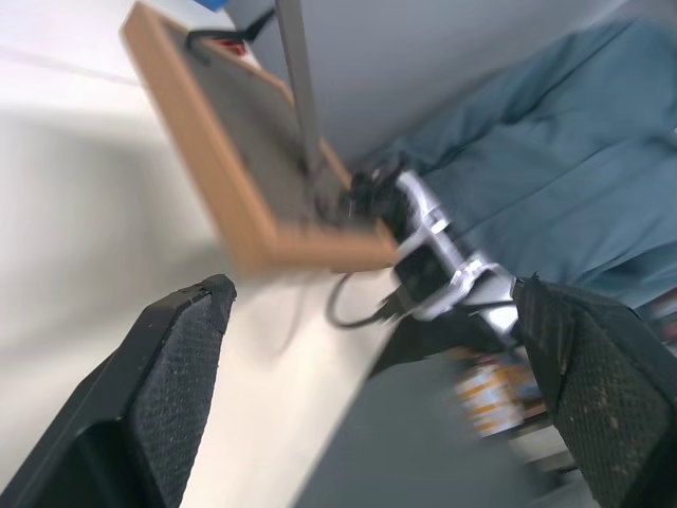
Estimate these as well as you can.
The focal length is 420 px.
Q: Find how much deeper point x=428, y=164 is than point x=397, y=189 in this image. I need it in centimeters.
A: 53.3 centimeters
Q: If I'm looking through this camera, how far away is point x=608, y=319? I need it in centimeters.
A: 7.2 centimeters
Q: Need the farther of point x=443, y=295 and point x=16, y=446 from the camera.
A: Point x=443, y=295
